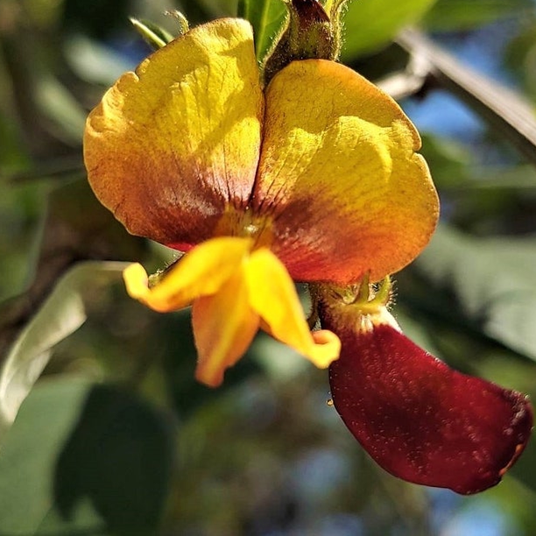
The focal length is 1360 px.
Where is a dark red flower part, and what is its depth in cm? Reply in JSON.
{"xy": [423, 409], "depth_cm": 7.6}
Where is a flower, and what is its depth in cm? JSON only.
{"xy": [257, 186], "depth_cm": 7.8}
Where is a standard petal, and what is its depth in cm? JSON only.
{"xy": [179, 136], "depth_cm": 7.5}
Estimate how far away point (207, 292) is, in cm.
6.9
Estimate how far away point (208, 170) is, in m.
0.076
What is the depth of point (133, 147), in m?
0.074
